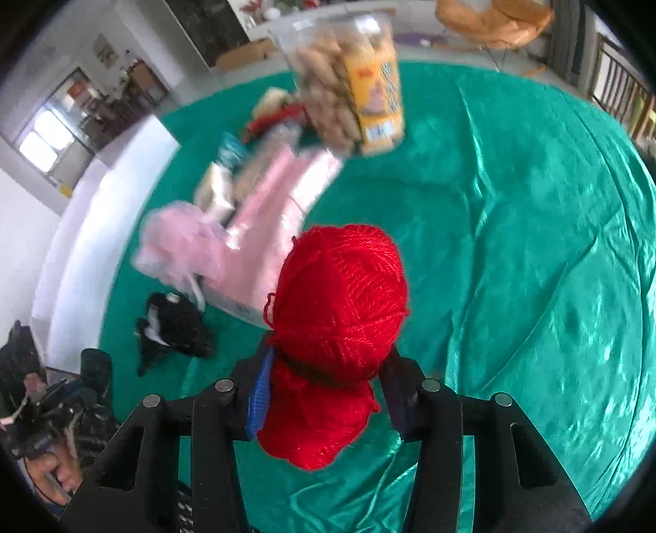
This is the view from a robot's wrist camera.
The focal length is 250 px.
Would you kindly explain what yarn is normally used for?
It is normally used for knitting or crocheting things such as clothes and blankets.
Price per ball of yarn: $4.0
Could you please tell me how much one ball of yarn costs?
$4.0
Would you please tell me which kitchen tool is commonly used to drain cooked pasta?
A colander
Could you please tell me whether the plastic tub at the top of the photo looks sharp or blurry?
Somewhat blurry
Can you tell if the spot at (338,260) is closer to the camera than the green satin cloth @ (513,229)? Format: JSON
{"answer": true}
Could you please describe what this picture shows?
A black gripper holds a bundle of red yarn above a table with a shiny green cover, with a plastic tub, some pink items and a small black object also on the table.
